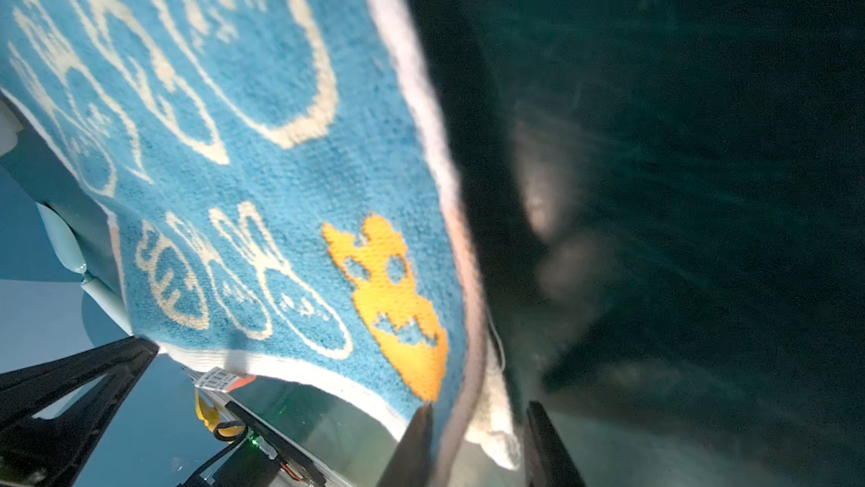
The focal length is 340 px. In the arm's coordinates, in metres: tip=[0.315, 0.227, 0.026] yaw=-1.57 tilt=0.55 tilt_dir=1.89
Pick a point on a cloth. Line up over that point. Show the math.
Cloth: pixel (220, 84)
Where the gripper would land: (480, 402)
Error right in the picture ~ -0.066 m
Error up in the picture ~ 0.076 m
Picture right, in the arm's axes = (cos(yaw), sin(yaw)) = (cos(-1.57), sin(-1.57)) = (0.001, -1.000)
Picture up, in the arm's axes = (-sin(yaw), cos(yaw)) = (1.000, 0.001)
Move = error right * picture right + error up * picture up = -0.066 * (0.001, -1.000) + 0.076 * (1.000, 0.001) = (0.076, 0.066) m
Goal = tip + move = (0.315, 0.227) + (0.076, 0.066) = (0.391, 0.293) m
Distance to move = sqrt(0.076**2 + 0.066**2) = 0.101 m
Lined up before the move (within 0.02 m)? 0.101 >= 0.02, so no
